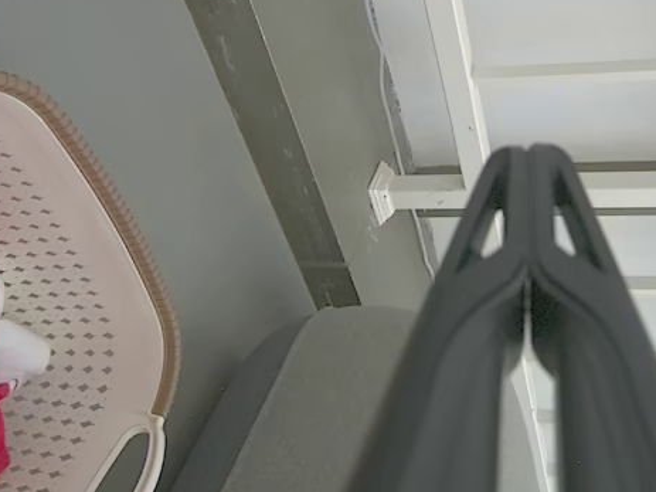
Input: Depth check: is pixel (40,333) in front of pixel (337,44) from the camera's point of view? (yes/no)
Output: Yes.
Input: Depth check: is pixel (553,101) in front of pixel (373,342) from the camera's point of view? (yes/no)
Output: No.
Input: Give me the depth of pixel (403,13). Use inches. Roughly is fine.
Output: About 40 inches.
Input: Where along the depth axis is pixel (353,216), counting from the camera, in inches? Roughly is fine.
Output: About 39 inches.
Input: How far away does pixel (275,217) sit from the point where this was shot, in inches? Roughly is fine.
Output: About 37 inches.
